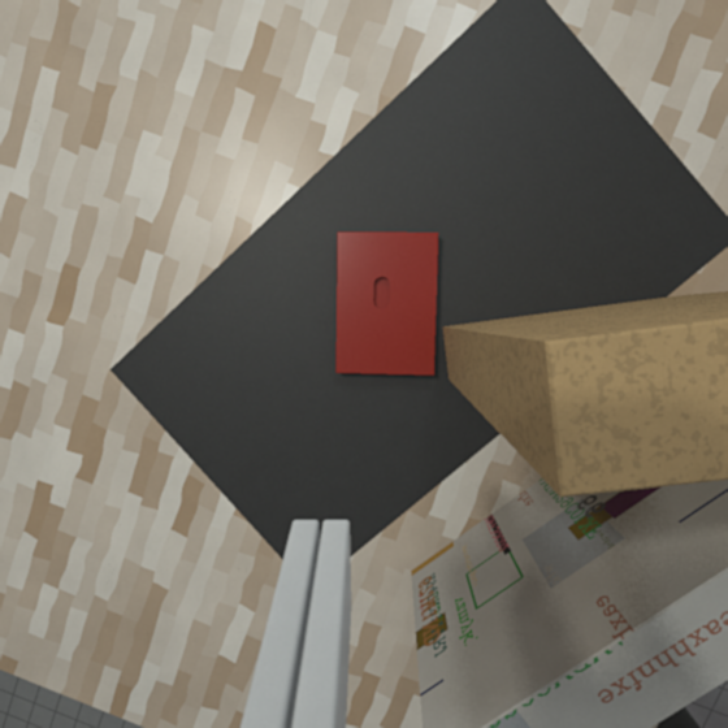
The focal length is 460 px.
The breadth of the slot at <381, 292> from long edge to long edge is 1.2 centimetres.
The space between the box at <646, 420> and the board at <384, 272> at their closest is 0.6 centimetres.
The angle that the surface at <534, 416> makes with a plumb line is 0 deg.
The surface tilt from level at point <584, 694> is 0 deg.
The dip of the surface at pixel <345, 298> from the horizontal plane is 0 deg.
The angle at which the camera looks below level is 84 deg.
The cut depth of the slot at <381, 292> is 0.5 centimetres.
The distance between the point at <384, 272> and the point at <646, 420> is 23.6 centimetres.
